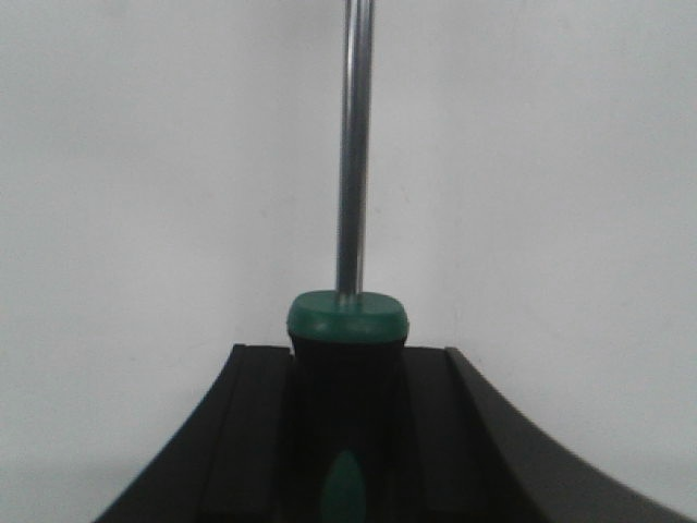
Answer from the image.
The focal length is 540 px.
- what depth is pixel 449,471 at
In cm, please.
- 8.2 centimetres.
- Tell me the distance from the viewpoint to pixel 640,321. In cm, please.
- 16.0 centimetres.
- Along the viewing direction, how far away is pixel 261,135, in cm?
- 15.5 centimetres.
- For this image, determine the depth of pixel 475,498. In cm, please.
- 7.7 centimetres.
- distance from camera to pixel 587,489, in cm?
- 7.0 centimetres.
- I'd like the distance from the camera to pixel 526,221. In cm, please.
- 15.7 centimetres.
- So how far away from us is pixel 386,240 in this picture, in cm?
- 15.8 centimetres.
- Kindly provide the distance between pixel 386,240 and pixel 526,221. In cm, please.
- 4.1 centimetres.
